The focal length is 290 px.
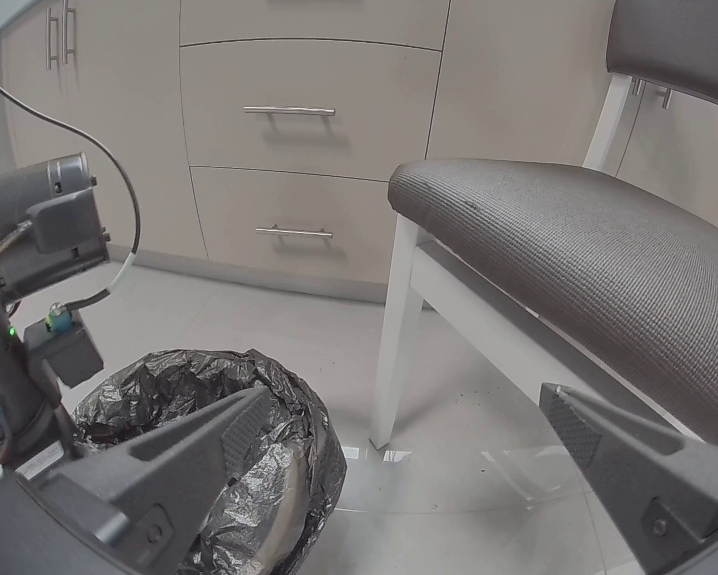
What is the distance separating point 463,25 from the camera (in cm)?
29.1

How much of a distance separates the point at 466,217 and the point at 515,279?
4.0 centimetres

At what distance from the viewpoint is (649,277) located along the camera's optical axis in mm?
76

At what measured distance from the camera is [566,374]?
0.125 metres

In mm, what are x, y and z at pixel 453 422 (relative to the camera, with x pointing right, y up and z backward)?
(165, -249, -485)

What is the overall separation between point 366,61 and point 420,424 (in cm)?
60.0

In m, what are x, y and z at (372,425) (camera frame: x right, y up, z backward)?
(0.016, -0.208, -0.421)

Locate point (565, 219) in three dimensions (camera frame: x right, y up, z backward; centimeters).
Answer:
(9.6, 2.9, -11.0)

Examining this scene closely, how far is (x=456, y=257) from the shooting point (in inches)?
7.87

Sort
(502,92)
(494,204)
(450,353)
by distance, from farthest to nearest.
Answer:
(450,353) > (502,92) > (494,204)

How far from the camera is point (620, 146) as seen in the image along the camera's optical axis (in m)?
0.347

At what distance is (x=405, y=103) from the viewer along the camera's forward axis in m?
0.382

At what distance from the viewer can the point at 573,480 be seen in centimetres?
37.4

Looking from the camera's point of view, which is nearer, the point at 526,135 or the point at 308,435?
the point at 308,435

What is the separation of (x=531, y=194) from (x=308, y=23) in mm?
424

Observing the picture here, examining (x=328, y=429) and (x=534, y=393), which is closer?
(x=534, y=393)

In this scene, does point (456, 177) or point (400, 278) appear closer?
point (456, 177)

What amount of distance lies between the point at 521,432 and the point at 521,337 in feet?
1.468

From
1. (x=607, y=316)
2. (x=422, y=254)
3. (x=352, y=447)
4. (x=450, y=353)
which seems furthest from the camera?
(x=450, y=353)

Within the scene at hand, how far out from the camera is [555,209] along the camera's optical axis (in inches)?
4.67

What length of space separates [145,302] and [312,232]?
50.4 cm

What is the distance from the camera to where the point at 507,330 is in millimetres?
154

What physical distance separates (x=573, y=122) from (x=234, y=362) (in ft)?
1.950
